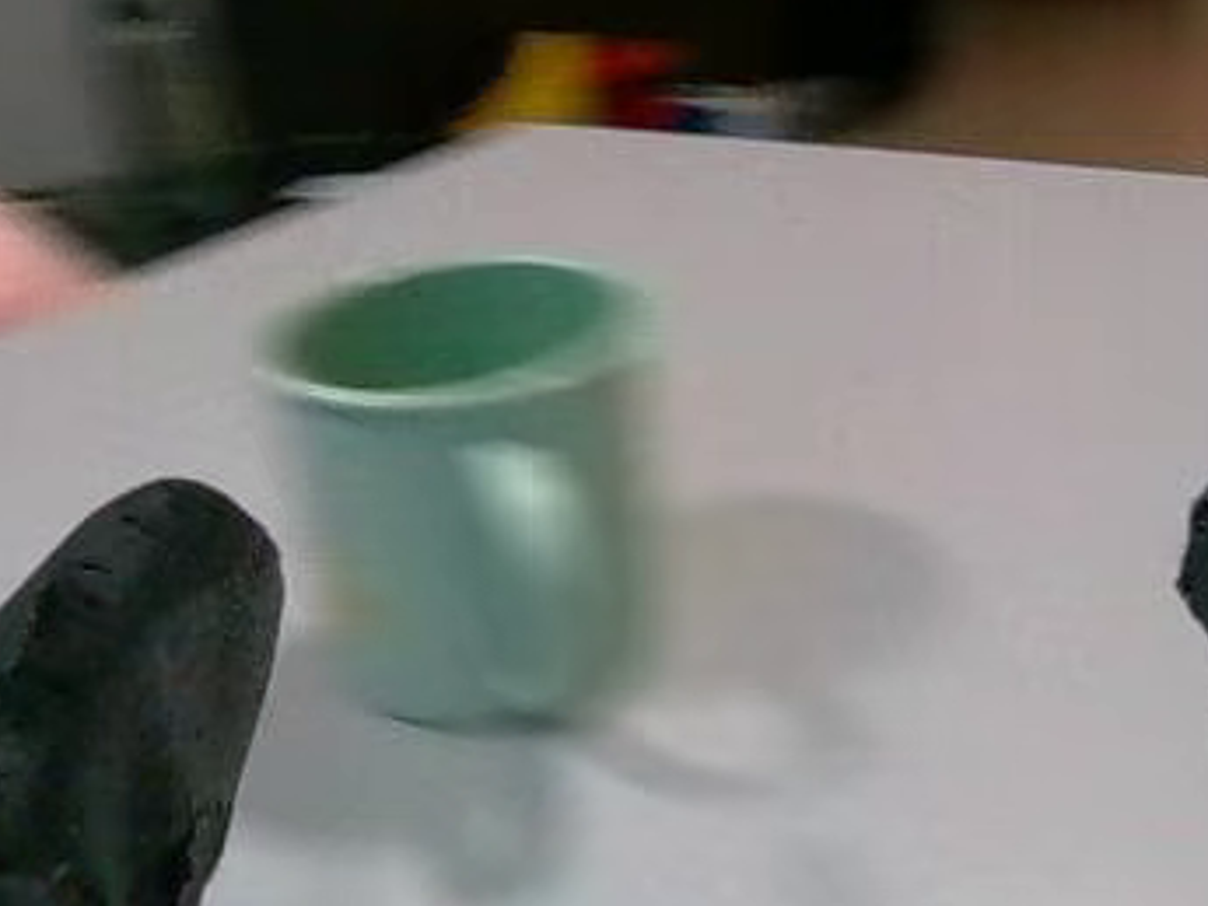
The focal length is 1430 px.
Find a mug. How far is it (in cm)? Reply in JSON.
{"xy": [463, 480], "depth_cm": 27.1}
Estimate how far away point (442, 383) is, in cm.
33.5
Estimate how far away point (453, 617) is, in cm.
28.5
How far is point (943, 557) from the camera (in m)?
0.362
